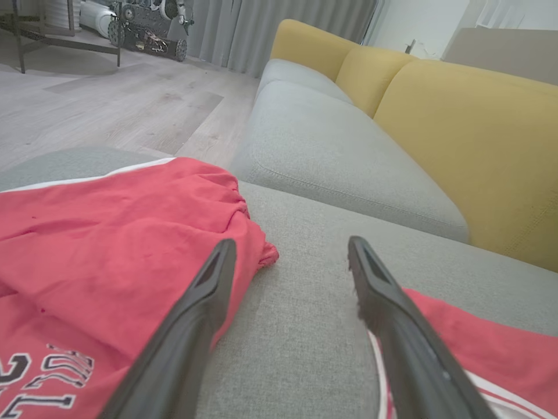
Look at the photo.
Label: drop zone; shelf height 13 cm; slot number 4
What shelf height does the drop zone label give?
13 cm
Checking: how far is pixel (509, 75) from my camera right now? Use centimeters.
78.7
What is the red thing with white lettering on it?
A piece of clothing
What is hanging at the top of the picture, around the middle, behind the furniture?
A grey curtain
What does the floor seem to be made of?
Light wood-look planks
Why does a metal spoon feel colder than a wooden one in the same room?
Metal conducts heat away from your hand faster than wood does.
